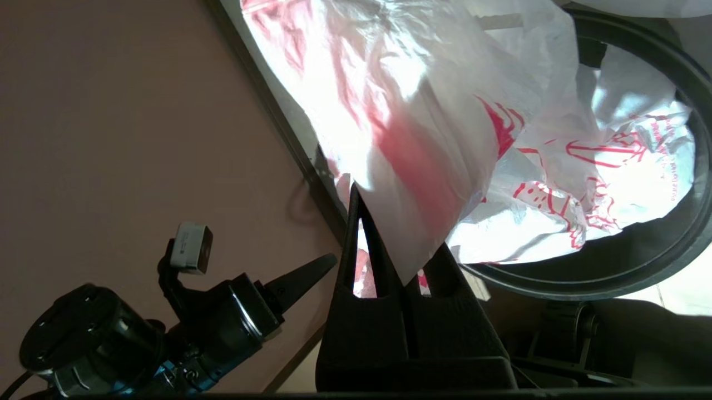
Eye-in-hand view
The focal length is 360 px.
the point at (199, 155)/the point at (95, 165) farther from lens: the point at (199, 155)
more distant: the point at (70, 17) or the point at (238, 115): the point at (238, 115)
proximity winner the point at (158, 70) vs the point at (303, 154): the point at (158, 70)
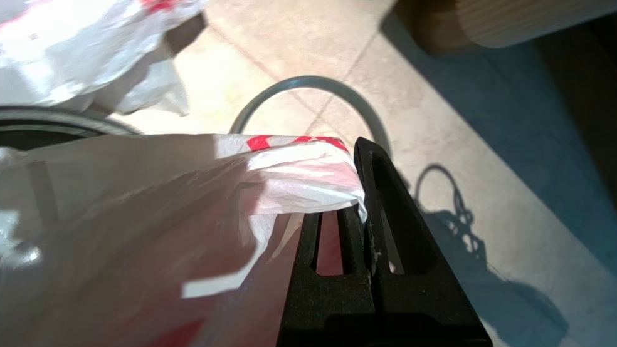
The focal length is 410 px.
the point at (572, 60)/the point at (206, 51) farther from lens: the point at (572, 60)
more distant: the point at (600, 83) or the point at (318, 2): the point at (600, 83)
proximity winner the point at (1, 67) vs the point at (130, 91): the point at (1, 67)
